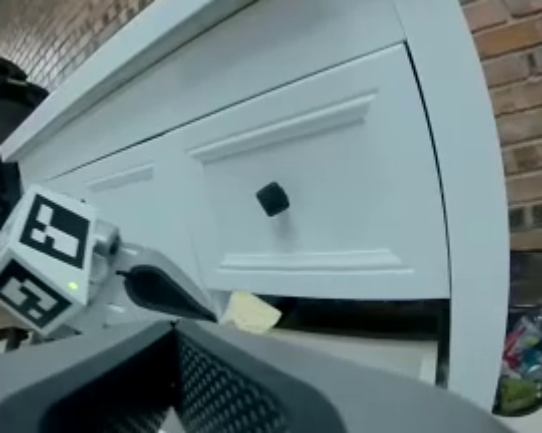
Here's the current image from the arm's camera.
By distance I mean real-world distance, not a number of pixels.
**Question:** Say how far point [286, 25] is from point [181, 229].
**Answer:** 28.4 centimetres

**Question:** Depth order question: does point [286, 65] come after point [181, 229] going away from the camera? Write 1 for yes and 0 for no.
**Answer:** 0

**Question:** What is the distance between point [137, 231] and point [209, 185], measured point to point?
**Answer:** 18.2 centimetres

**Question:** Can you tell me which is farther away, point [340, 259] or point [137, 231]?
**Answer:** Point [137, 231]

